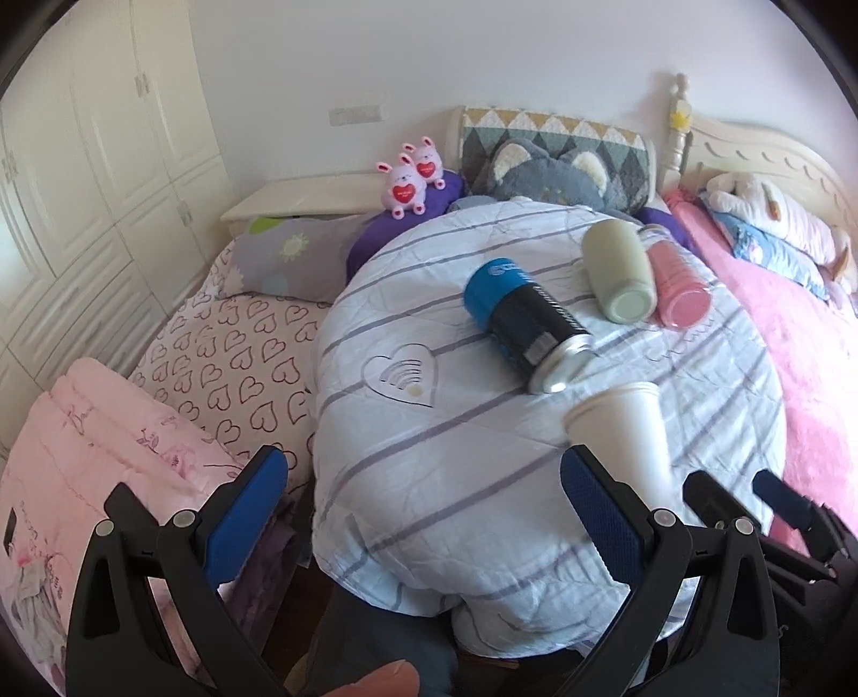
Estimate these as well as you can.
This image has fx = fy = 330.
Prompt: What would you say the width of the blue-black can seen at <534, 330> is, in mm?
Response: 58

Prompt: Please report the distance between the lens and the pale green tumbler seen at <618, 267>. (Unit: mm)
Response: 279

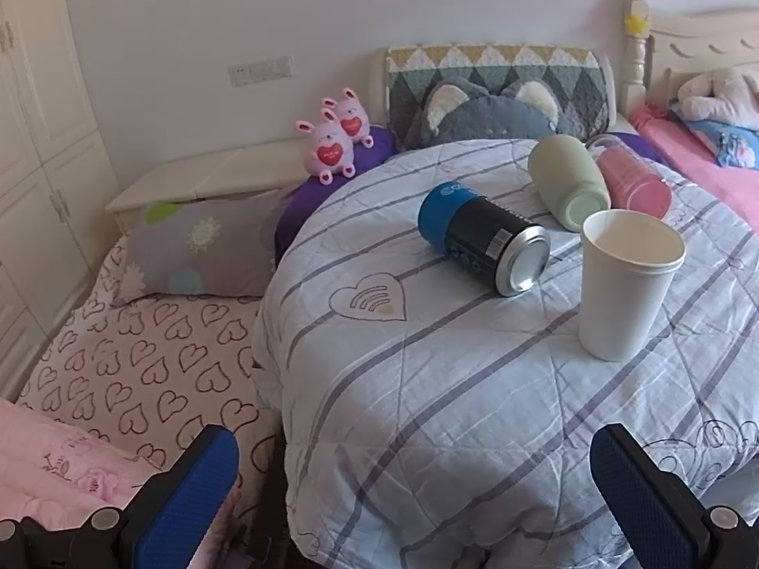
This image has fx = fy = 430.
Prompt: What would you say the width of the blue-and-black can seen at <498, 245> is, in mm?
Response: 59

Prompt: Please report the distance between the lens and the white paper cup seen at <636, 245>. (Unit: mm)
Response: 255

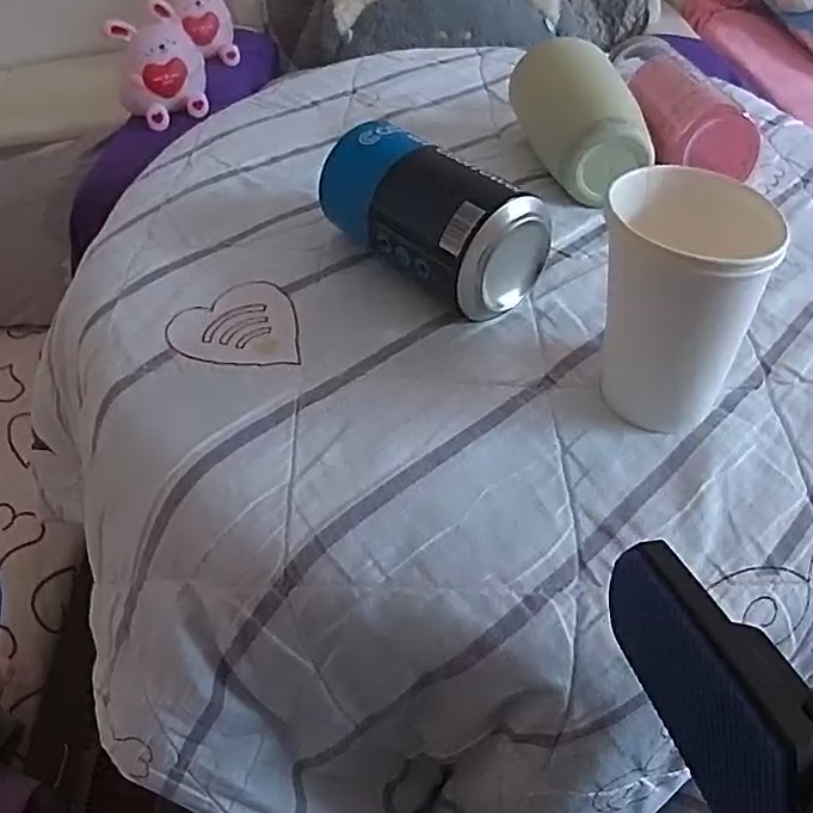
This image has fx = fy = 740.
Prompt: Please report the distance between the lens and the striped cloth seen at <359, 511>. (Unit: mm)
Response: 270

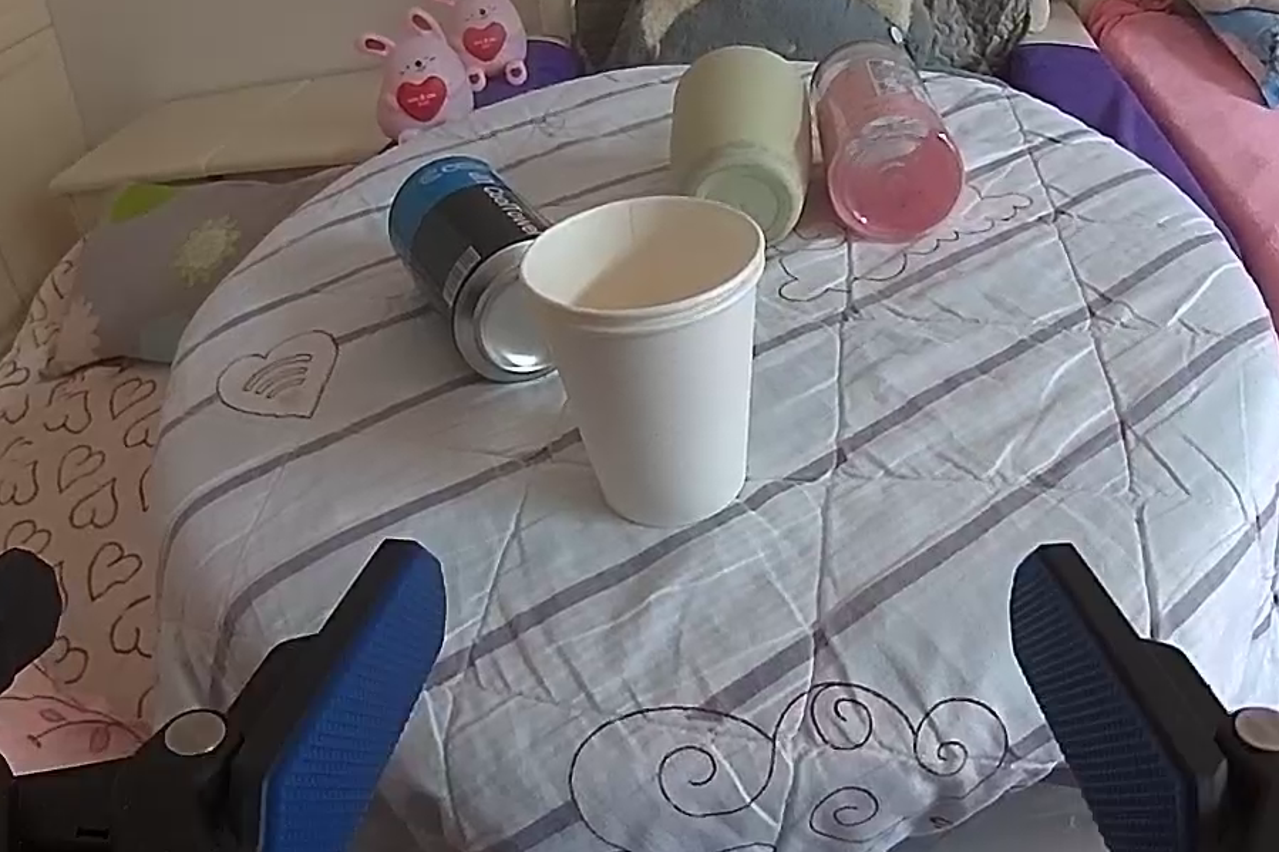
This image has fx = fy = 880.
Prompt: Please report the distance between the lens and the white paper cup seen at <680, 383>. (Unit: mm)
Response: 254

